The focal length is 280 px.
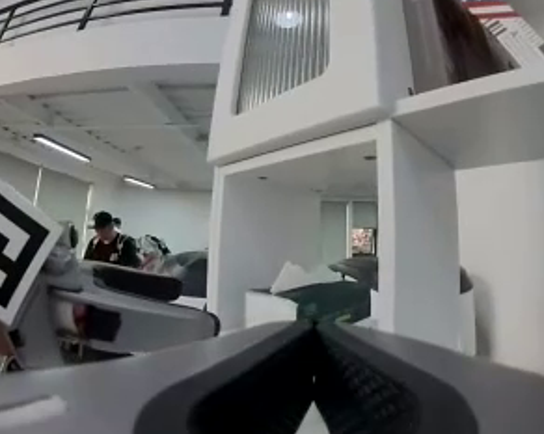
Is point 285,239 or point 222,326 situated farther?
point 285,239

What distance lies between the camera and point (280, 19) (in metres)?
0.34

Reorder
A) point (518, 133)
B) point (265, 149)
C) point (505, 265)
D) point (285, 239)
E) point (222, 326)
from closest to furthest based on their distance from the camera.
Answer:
point (518, 133)
point (265, 149)
point (222, 326)
point (285, 239)
point (505, 265)

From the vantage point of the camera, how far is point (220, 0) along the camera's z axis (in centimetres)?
207.2

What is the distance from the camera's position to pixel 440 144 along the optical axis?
26.4cm

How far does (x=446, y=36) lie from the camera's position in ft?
0.83

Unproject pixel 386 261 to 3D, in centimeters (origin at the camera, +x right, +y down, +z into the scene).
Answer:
(9.1, 3.7, 21.4)

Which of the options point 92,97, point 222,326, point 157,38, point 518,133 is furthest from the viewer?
point 92,97

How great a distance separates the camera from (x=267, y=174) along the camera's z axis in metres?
0.40

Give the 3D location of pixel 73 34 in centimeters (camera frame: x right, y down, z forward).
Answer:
(-191.1, -161.3, 207.7)

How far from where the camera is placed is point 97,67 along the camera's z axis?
6.559 ft

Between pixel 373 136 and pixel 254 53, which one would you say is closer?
pixel 373 136

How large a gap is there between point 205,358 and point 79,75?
9.632ft

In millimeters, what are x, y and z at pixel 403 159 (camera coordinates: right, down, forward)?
(117, -51, 229)

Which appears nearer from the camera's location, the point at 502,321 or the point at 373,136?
the point at 373,136

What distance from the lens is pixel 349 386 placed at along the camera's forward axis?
0.278 feet

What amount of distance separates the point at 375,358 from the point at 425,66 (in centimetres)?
30.6

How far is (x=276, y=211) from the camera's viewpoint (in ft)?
1.60

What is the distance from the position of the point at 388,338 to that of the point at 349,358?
0.68 inches

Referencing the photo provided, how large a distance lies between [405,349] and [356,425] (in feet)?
0.10

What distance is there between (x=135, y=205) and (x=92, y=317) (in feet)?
20.92

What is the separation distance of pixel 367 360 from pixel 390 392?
0.01 m

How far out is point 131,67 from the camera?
197.3 centimetres
